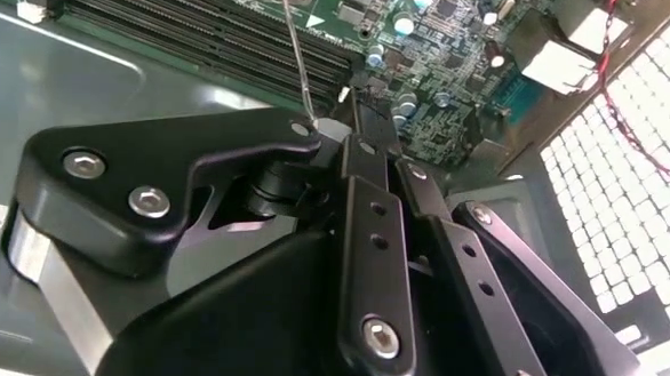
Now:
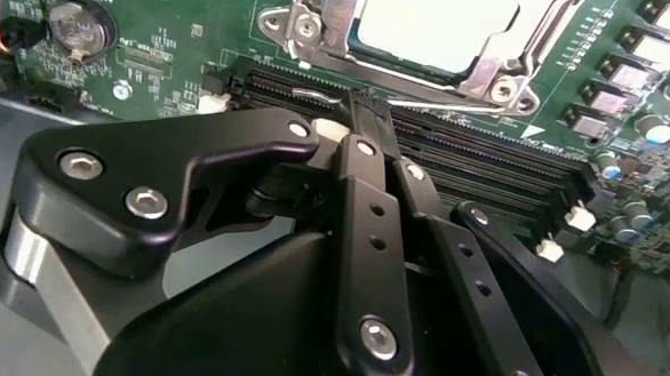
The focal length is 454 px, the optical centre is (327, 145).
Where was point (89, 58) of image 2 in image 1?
out of view
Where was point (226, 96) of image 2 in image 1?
out of view
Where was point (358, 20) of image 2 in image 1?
out of view
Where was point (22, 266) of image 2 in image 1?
on the gripper
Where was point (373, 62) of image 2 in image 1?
out of view
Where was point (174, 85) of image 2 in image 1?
out of view
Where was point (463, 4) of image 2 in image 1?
out of view
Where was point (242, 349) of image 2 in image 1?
on the gripper
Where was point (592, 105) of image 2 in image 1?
out of view
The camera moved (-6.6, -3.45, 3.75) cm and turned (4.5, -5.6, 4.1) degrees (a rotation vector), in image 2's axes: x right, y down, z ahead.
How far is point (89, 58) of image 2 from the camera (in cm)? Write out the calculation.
Match in image 1: out of view, so can't triangulate
Depth ≈ 16.5 cm
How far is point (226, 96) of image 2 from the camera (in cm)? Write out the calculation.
Match in image 1: out of view, so can't triangulate
Depth ≈ 15.9 cm
